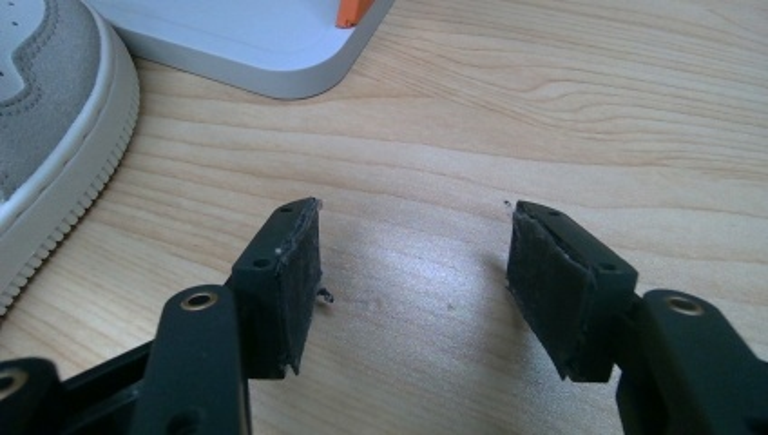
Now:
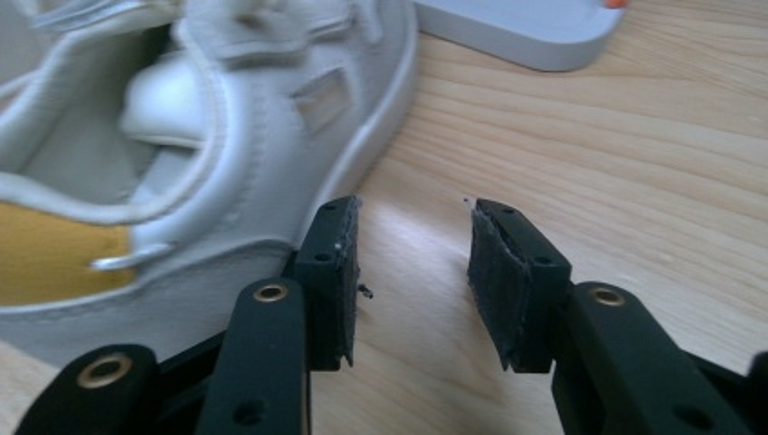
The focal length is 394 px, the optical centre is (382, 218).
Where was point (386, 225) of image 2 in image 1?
[73, 309]
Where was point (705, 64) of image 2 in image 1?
[444, 78]
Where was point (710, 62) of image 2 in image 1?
[449, 76]
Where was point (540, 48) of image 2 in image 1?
[268, 76]
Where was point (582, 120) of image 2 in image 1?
[316, 152]
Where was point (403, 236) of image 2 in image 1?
[91, 320]
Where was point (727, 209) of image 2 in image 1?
[445, 235]
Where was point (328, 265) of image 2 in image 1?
on the gripper
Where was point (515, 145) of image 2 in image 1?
[239, 190]
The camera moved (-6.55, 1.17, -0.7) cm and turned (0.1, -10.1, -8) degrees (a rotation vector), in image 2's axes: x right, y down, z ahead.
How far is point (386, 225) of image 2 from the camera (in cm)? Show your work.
Match in image 1: (73, 309)
Lens distortion: small
Without the rotation = (73, 309) rotated by (-0.1, 10.1, 8) degrees = (164, 265)
Parallax in x = 164 − 386 = -222 px
Pixels from centre = 164 − 382 = -218 px
Depth = (focal length × move right − pixels from centre × move ahead) / parallax = (394 × (-6.55) − (-218) × (-0.7)) / (-222) = (-2580.7 − 152.6) / (-222) = -2733.3 / (-222) = 12.3 cm
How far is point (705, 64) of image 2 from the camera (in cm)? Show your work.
Match in image 1: (444, 78)
Lens distortion: small
Without the rotation = (444, 78) rotated by (-0.1, 10.1, 8) degrees = (538, 87)
Parallax in x = 538 − 705 = -167 px
Pixels from centre = 538 − 382 = 156 px
Depth = (focal length × move right − pixels from centre × move ahead) / parallax = (394 × (-6.55) − 156 × (-0.7)) / (-167) = (-2580.7 − (-109.2)) / (-167) = -2471.5 / (-167) = 14.8 cm
